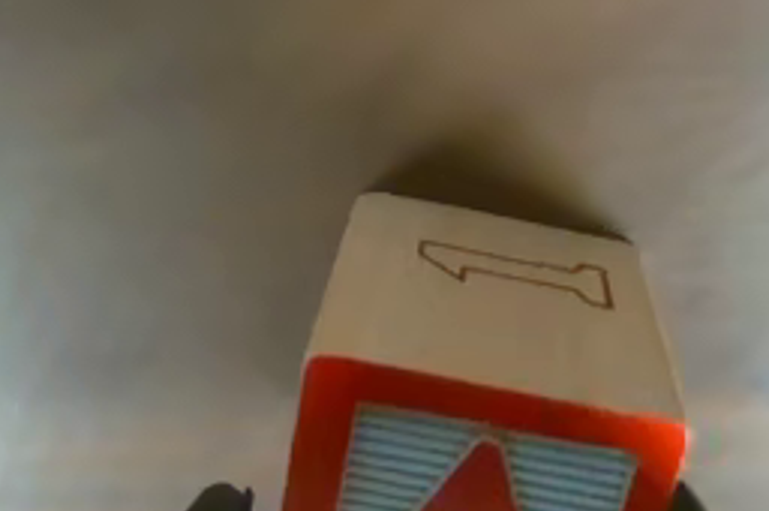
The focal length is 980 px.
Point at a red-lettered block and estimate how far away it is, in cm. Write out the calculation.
Pixel: (494, 440)
Opposite edges: (301, 403), (678, 480)
Apparent size = √((678 - 301)² + (480 - 403)²) = 385 px
Physical size ≈ 2.9 cm
Depth = focal length · physical size / apparent size = 980 · 2.9 / 385 = 7.4 cm
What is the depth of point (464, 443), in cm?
7.4
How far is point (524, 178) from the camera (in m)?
0.10
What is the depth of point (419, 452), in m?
0.07
